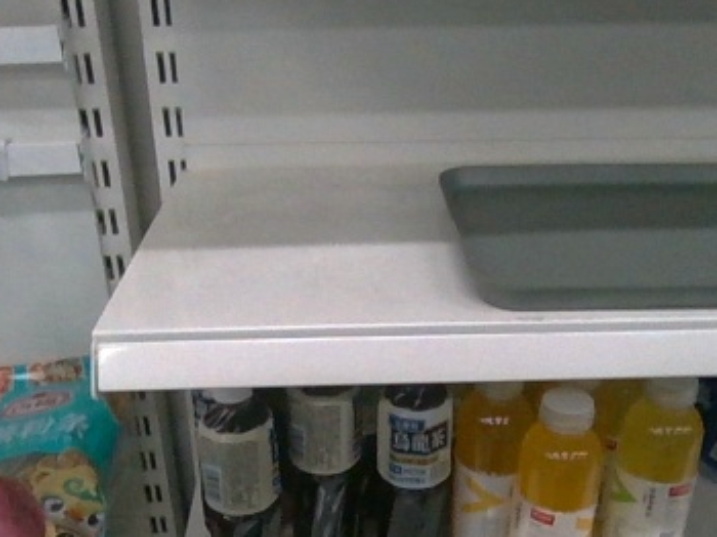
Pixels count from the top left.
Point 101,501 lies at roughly 674 millimeters from the camera.
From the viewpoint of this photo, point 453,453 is 697 millimeters away.
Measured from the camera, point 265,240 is 630 millimeters away.
